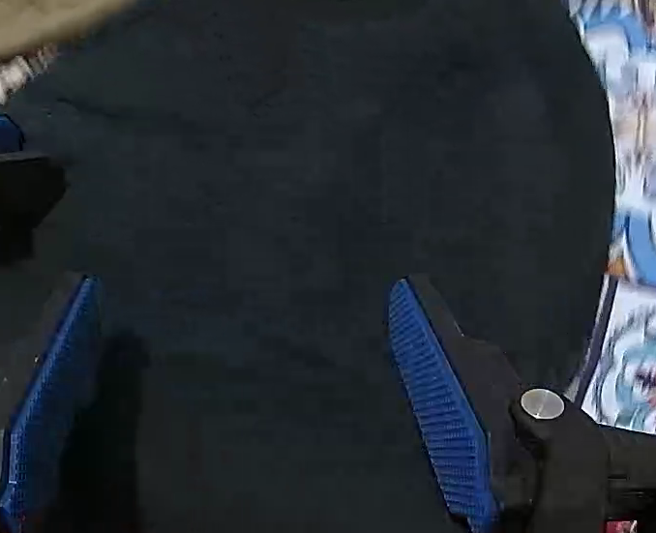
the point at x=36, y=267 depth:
14.9 centimeters
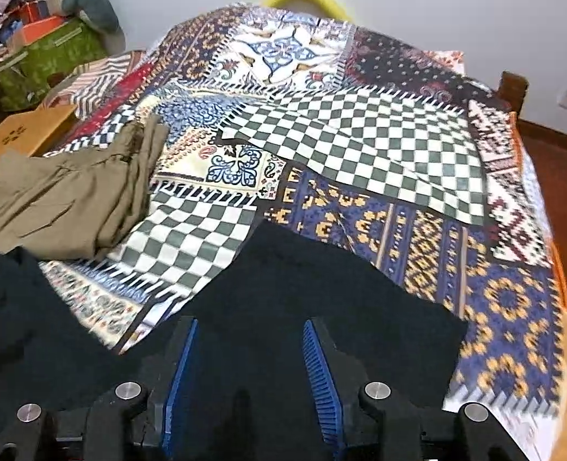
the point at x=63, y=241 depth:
24.4 centimeters
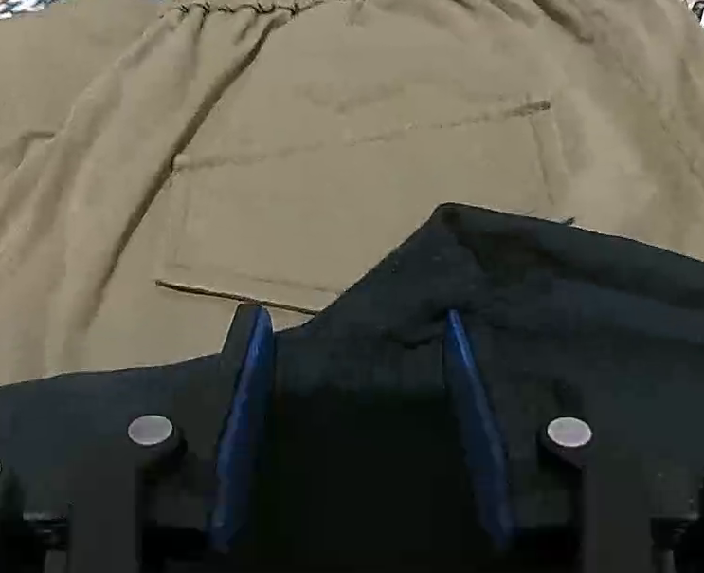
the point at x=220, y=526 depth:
7.0 centimeters
